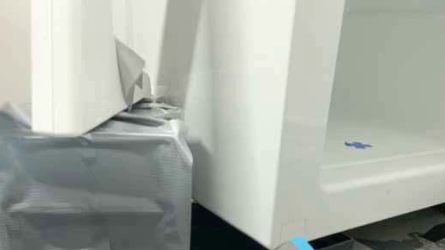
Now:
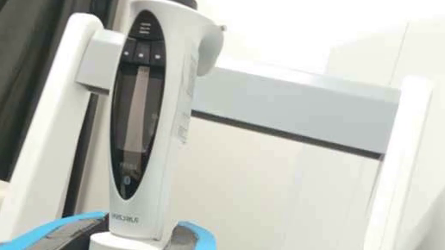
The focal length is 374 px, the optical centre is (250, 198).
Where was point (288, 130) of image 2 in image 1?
out of view
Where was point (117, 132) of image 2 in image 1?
moved
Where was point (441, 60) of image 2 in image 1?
out of view
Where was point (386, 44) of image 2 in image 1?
out of view
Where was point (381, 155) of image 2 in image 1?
out of view
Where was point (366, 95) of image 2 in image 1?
out of view
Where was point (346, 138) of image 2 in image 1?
out of view
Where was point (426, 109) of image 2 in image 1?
out of view
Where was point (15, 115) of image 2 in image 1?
out of view
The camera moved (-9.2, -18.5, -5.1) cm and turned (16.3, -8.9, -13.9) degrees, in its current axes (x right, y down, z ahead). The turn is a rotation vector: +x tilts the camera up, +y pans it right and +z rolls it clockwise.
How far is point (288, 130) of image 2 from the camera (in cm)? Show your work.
In image 1: out of view, so can't triangulate
Depth by eye ≈ 27.6 cm
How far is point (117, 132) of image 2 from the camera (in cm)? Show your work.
In image 1: it moved, so can't triangulate
Depth by eye ≈ 11.6 cm
